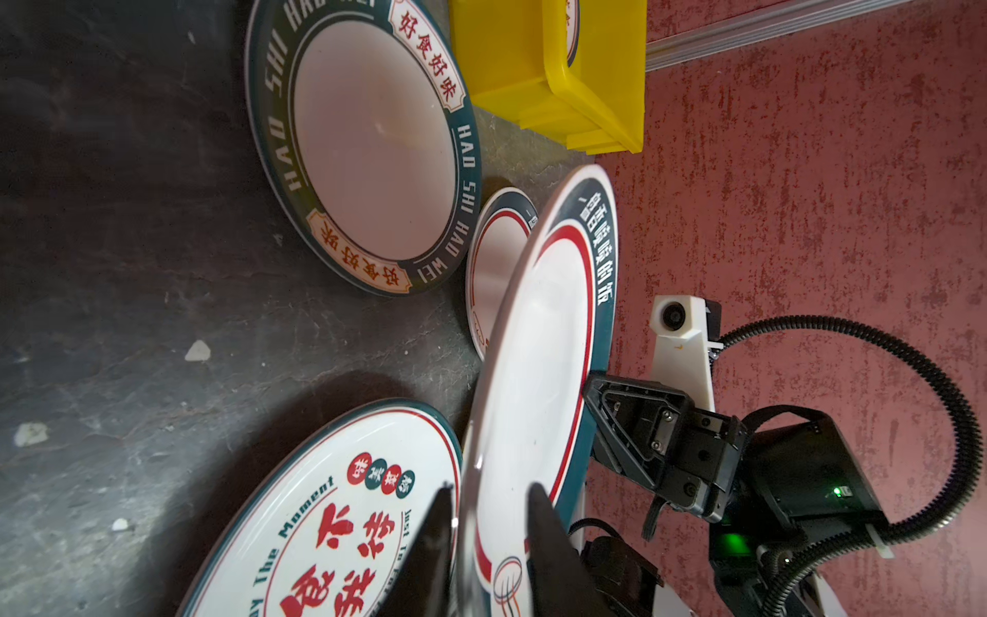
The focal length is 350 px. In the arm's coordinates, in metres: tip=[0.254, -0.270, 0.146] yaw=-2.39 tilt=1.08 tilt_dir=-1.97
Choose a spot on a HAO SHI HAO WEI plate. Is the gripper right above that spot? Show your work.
HAO SHI HAO WEI plate: pixel (358, 99)
Where the gripper would land: (231, 410)
Gap right in the picture: about 0.072 m
Gap up in the picture: about 0.155 m
Picture right, in the arm's axes = (cos(yaw), sin(yaw)) = (cos(-2.39), sin(-2.39)) = (-0.731, -0.683)
Picture up, in the arm's axes = (-sin(yaw), cos(yaw)) = (0.683, -0.731)
Move = gap right * picture right + gap up * picture up = 0.072 * (-0.731, -0.683) + 0.155 * (0.683, -0.731) = (0.053, -0.162) m
New position = tip + move = (0.254, -0.270) + (0.053, -0.162) = (0.307, -0.432) m
Length of the move = sqrt(0.053^2 + (-0.162)^2) = 0.170 m
Lined up (within 0.02 m)? 0.170 >= 0.02, so no
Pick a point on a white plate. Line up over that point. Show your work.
White plate: pixel (509, 217)
Where the gripper would land: (231, 410)
Gap right in the picture: about 0.257 m
Gap up in the picture: about 0.113 m
Picture right, in the arm's axes = (cos(yaw), sin(yaw)) = (cos(-2.39), sin(-2.39)) = (-0.731, -0.683)
Picture up, in the arm's axes = (-sin(yaw), cos(yaw)) = (0.683, -0.731)
Move = gap right * picture right + gap up * picture up = 0.257 * (-0.731, -0.683) + 0.113 * (0.683, -0.731) = (-0.111, -0.258) m
New position = tip + move = (0.254, -0.270) + (-0.111, -0.258) = (0.143, -0.528) m
Length of the move = sqrt((-0.111)^2 + (-0.258)^2) = 0.281 m
Lined up already (within 0.02 m)? 0.281 >= 0.02, so no
